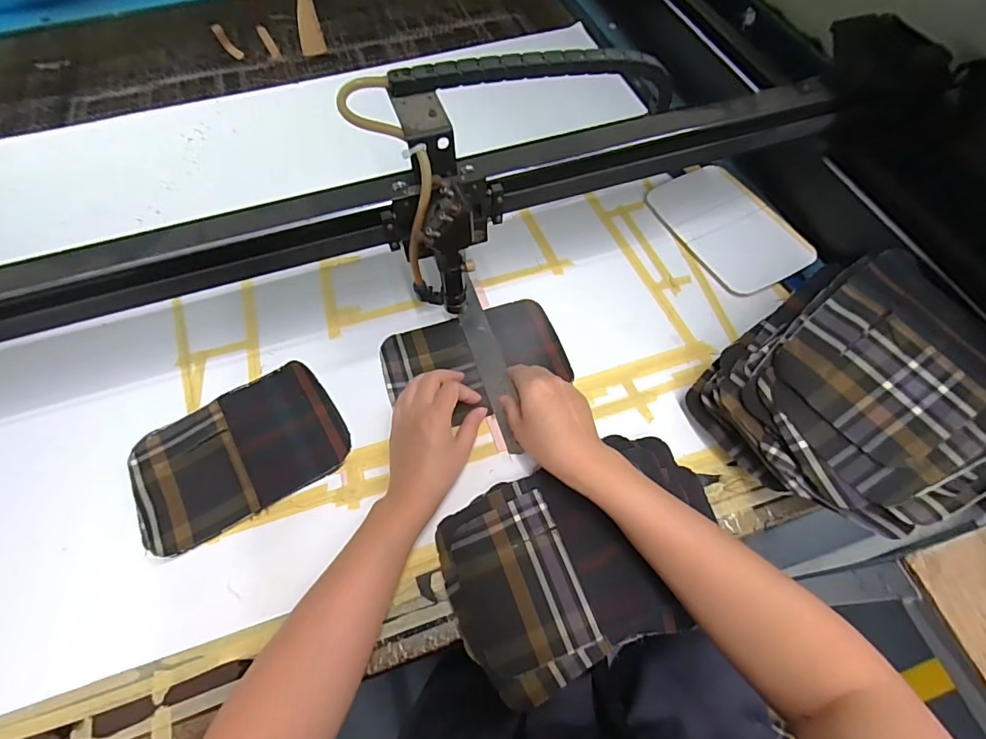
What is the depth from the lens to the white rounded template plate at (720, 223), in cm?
64.1
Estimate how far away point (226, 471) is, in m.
0.492
